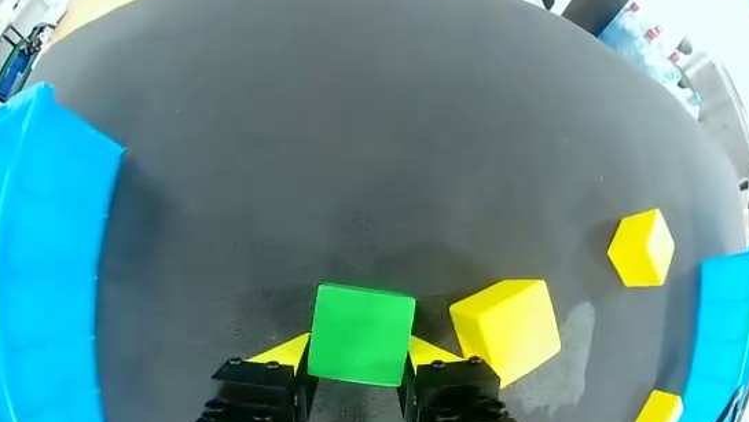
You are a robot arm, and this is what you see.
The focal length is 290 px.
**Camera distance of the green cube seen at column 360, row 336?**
Estimated at 89 mm.

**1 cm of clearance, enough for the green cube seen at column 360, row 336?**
No.

